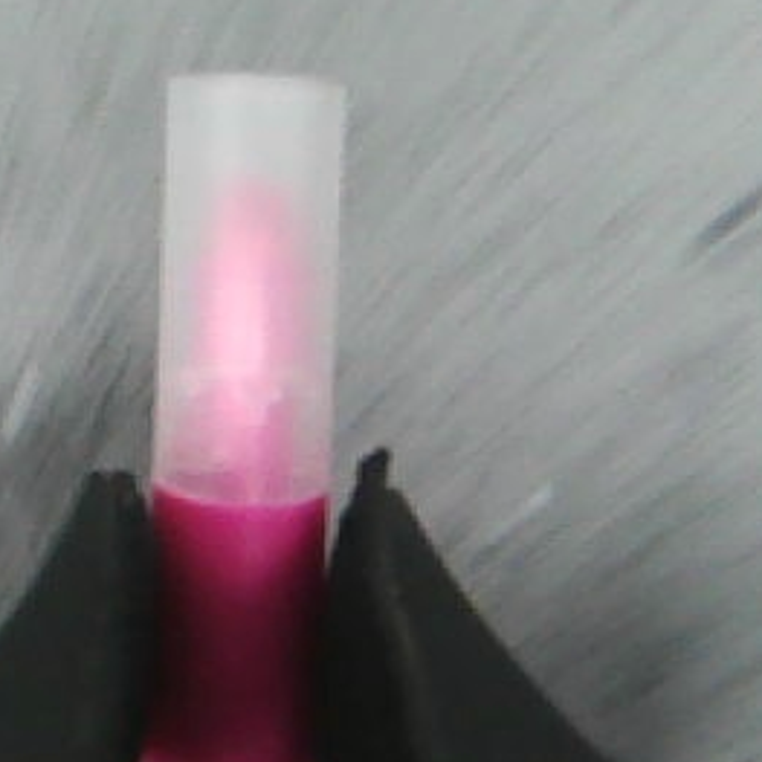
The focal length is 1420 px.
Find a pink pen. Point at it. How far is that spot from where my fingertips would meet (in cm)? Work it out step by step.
Where the fingertips would meet: at (243, 592), depth ~ 11.6 cm
Pink pen: at (256, 143), depth ~ 10.9 cm
Ahead = object depth - fingertip depth = 10.9 - 11.6 = -0.7 cm
Right of the fingertips ~ 0.1 cm
Down from the fingertips ~ -3.6 cm
Total distance = sqrt(ahead**2 + right**2 + down**2) = sqrt((-0.7)**2 + 0.1**2 + (-3.6)**2) = 3.7 cm
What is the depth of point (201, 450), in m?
0.11
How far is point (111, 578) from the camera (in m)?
0.10
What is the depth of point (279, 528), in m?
0.11
